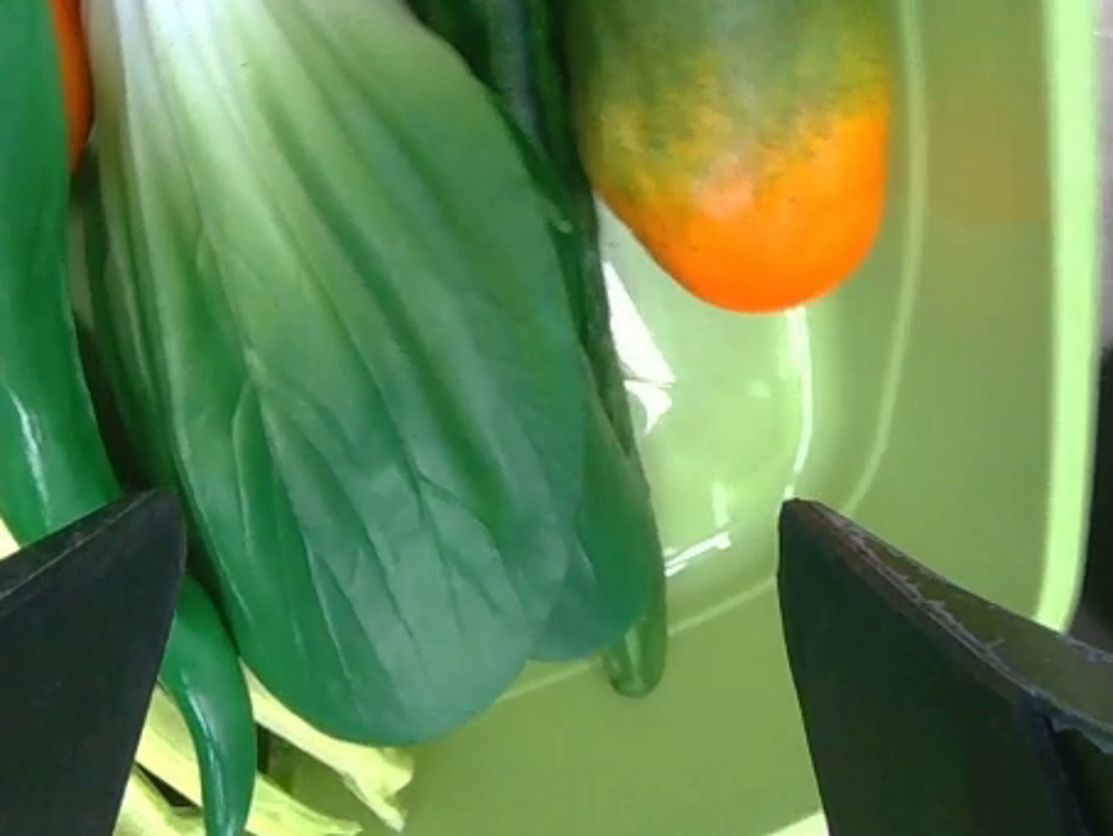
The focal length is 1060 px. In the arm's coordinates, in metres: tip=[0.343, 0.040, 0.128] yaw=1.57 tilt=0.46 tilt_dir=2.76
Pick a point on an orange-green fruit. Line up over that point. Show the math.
Orange-green fruit: pixel (726, 40)
Spot straight below the gripper: (445, 390)
Error right in the image: about 0.055 m
Error up in the image: about 0.055 m
Image right, in the arm's axes = (cos(yaw), sin(yaw)) = (cos(1.57), sin(1.57)) = (0.001, 1.000)
Image up, in the arm's axes = (-sin(yaw), cos(yaw)) = (-1.000, 0.001)
Move = error right * image right + error up * image up = 0.055 * (0.001, 1.000) + 0.055 * (-1.000, 0.001) = (-0.055, 0.055) m
Target = tip + move = (0.343, 0.040) + (-0.055, 0.055) = (0.288, 0.095) m
Distance to move = sqrt((-0.055)^2 + 0.055^2) = 0.078 m
Lined up to begin with (within 0.02 m)? 0.078 >= 0.02, so no
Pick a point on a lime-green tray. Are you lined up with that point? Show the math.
Lime-green tray: pixel (893, 403)
Spot straight below the gripper: (445, 390)
Error right in the image: about 0.120 m
Error up in the image: about -0.041 m
Image right, in the arm's axes = (cos(yaw), sin(yaw)) = (cos(1.57), sin(1.57)) = (0.001, 1.000)
Image up, in the arm's axes = (-sin(yaw), cos(yaw)) = (-1.000, 0.001)
Move = error right * image right + error up * image up = 0.120 * (0.001, 1.000) + (-0.041) * (-1.000, 0.001) = (0.041, 0.120) m
Target = tip + move = (0.343, 0.040) + (0.041, 0.120) = (0.384, 0.160) m
Distance to move = sqrt(0.041^2 + 0.120^2) = 0.127 m
Lined up (within 0.02 m)? 0.127 >= 0.02, so no
